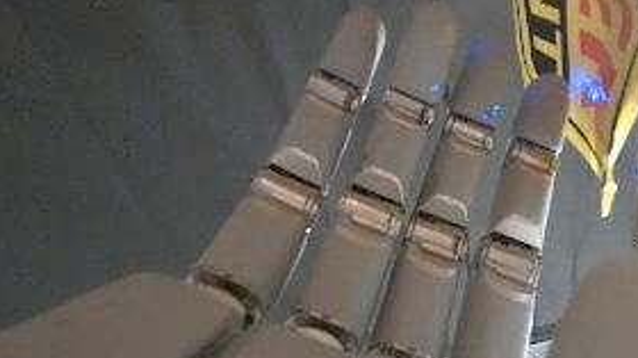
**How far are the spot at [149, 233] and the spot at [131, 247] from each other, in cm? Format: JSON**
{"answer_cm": 3.0}

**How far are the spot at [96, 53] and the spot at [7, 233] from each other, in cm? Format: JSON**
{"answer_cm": 24.0}

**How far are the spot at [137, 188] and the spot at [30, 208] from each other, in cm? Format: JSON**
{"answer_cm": 11.3}

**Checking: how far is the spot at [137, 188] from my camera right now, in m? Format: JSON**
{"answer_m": 0.624}

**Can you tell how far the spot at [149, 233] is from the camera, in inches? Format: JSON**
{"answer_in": 25.8}

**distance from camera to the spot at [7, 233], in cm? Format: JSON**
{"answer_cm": 65.9}

